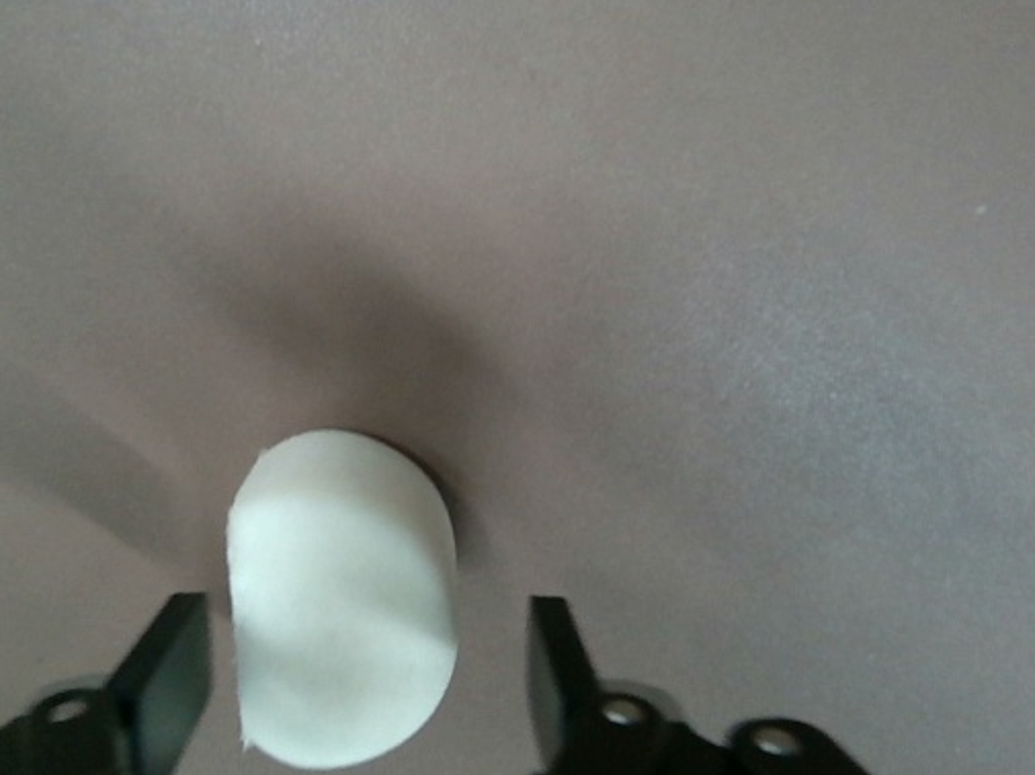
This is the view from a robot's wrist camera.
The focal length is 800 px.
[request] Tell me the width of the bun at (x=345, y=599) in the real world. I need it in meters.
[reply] Somewhere near 0.042 m.
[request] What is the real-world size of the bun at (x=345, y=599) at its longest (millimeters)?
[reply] About 64 mm, I think.
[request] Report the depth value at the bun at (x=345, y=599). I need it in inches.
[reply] About 5.5 in from the camera.
